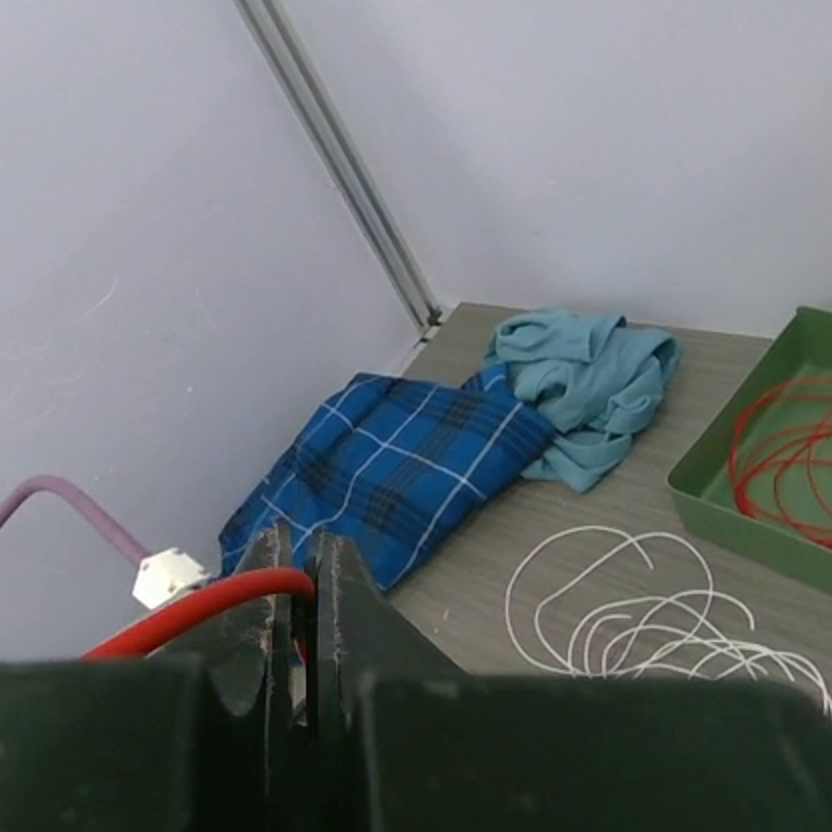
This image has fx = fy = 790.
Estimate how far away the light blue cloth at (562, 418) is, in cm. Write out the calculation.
Actual size ≈ 15.7 cm
Edges: (542, 479), (596, 316)
Size in the image = √((596 - 542)² + (479 - 316)²) = 172 px
Distance = focal length × actual size / size in the image = 790 × 15.7 / 172 = 72.1 cm
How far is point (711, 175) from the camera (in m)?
0.614
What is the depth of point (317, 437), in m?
0.827
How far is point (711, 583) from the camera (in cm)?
58.9
